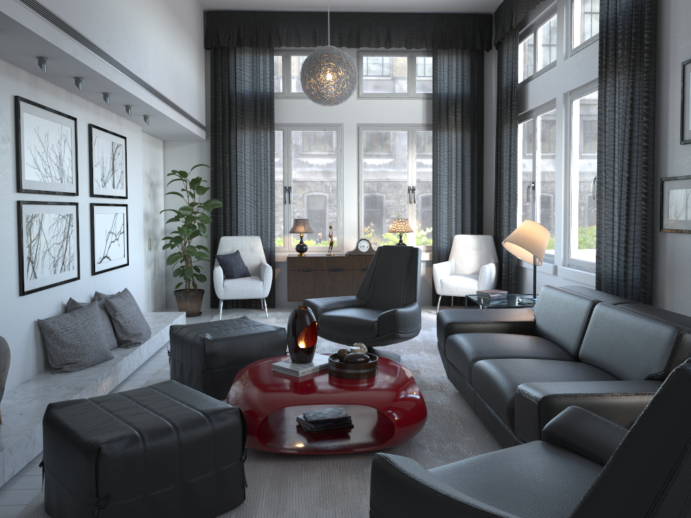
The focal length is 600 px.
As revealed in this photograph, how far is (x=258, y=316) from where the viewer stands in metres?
6.17

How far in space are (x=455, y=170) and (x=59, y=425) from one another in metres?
5.38

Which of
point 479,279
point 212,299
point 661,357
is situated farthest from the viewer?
point 212,299

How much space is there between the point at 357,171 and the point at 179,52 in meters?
2.35

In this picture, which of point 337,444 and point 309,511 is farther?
point 337,444

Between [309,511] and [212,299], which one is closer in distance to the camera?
[309,511]

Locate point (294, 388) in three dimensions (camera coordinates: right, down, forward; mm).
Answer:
(-229, 689, 2691)

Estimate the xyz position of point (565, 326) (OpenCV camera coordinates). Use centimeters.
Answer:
(121, 50, 329)

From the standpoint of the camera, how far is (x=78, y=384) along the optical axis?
129 inches

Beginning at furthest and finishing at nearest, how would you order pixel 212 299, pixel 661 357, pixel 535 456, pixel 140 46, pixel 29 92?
1. pixel 212 299
2. pixel 140 46
3. pixel 29 92
4. pixel 661 357
5. pixel 535 456

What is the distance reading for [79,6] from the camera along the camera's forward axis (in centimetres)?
314

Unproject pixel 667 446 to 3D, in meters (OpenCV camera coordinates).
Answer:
(0.58, 0.38, 1.08)

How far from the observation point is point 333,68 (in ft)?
16.5

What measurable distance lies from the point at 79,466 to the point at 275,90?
5413 mm

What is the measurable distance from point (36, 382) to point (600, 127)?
393cm

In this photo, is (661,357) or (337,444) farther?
(337,444)

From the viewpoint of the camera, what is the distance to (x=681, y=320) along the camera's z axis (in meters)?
2.59

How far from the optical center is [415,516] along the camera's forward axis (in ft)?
4.68

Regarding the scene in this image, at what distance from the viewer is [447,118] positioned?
6.72 meters

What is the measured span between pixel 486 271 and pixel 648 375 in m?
3.57

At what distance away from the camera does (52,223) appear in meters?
3.65

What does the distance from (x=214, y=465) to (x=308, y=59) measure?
12.5 ft

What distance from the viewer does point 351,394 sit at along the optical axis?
263 centimetres
